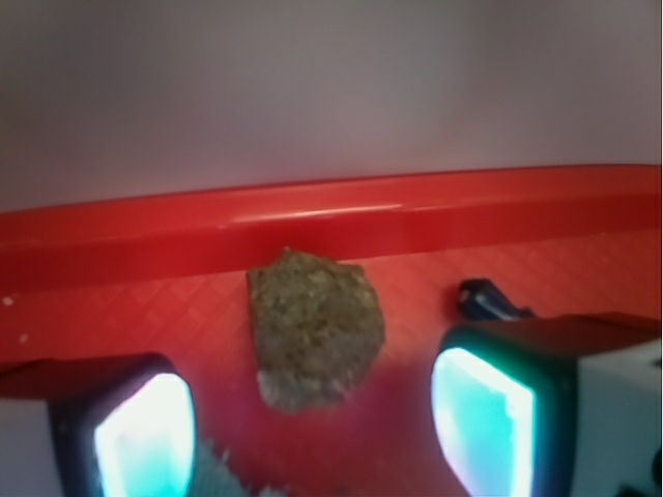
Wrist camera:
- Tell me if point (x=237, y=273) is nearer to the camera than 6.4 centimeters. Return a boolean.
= False
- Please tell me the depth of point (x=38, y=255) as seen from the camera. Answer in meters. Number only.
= 0.083
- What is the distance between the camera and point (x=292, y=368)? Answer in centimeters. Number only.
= 7.6
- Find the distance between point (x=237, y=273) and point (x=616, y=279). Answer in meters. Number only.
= 0.121
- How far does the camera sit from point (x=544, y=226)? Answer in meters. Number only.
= 0.101
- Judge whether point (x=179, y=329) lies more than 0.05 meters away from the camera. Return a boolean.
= True
